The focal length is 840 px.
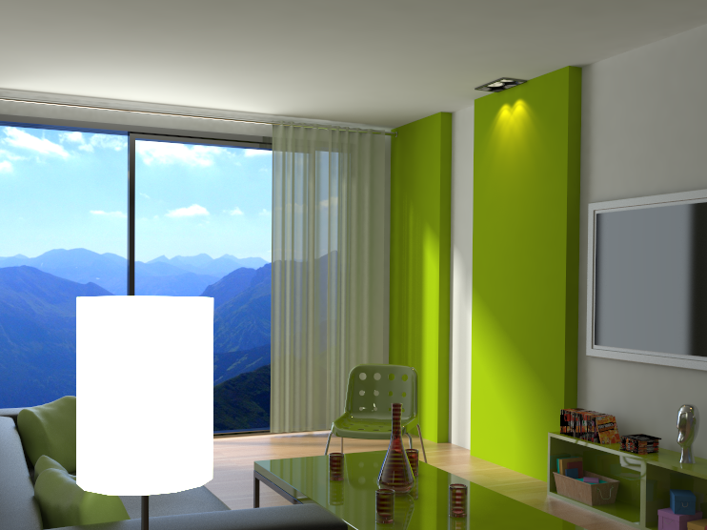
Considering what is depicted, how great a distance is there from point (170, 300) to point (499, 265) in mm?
4431

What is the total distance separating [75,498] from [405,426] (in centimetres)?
280

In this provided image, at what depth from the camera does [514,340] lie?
18.8 ft

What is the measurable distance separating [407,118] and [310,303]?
5.69ft

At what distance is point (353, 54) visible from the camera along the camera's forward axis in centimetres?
510

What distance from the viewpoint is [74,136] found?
40.7 feet

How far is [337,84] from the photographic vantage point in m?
5.86

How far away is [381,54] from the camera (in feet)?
16.7

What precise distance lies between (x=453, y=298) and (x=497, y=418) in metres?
1.17

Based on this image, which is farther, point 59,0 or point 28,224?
point 28,224

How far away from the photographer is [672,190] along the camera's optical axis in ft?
15.0

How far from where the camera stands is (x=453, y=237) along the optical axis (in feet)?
22.0

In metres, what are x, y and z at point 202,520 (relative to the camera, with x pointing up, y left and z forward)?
(-0.69, 0.41, 2.26)

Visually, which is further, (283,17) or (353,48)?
(353,48)

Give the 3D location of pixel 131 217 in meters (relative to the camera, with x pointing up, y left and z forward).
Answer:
(0.37, 1.74, 6.67)

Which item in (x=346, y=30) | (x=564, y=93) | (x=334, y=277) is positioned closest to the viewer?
(x=346, y=30)

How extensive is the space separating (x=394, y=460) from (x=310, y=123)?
4170mm

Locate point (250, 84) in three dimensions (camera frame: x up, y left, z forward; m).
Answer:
(1.24, 0.71, 5.89)

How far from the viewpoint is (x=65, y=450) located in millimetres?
3917

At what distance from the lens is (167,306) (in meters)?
1.72

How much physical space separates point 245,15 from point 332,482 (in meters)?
2.38

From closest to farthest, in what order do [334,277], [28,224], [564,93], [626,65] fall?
[626,65]
[564,93]
[334,277]
[28,224]
